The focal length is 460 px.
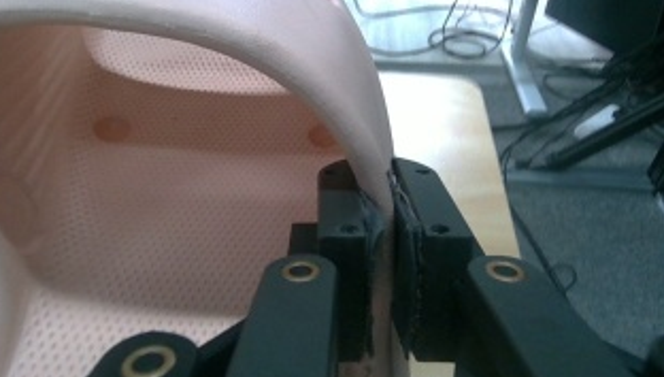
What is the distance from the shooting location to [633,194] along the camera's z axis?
1173 mm

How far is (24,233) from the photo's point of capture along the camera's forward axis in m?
0.112

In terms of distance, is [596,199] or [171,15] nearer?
[171,15]

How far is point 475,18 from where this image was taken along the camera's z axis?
201.9 cm

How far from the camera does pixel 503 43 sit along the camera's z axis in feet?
5.972

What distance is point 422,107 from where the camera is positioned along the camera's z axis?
1.198ft

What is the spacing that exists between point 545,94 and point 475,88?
1.338 m

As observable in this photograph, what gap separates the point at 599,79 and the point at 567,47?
22.7cm

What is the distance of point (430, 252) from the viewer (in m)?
0.074

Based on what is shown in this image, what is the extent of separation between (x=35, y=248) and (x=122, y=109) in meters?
0.051

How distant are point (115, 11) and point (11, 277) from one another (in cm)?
6.9

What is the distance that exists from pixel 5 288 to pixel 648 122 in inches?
52.97

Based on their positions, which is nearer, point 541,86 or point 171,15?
point 171,15

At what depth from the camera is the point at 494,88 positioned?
159.4 cm

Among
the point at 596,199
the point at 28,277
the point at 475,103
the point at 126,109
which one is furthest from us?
the point at 596,199

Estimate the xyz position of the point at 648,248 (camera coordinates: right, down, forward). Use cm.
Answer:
(71.7, 13.5, 104.6)

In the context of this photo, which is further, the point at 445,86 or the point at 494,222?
the point at 445,86

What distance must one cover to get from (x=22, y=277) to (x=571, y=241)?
1139mm

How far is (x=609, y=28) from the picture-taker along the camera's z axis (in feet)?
4.695

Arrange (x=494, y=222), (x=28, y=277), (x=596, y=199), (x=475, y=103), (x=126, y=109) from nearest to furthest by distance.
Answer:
(x=28, y=277)
(x=126, y=109)
(x=494, y=222)
(x=475, y=103)
(x=596, y=199)

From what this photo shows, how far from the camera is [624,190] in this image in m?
1.187

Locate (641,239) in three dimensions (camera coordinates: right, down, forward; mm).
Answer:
(714, 117, 1063)

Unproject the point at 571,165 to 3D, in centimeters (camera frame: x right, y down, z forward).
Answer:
(64.3, -6.3, 123.4)
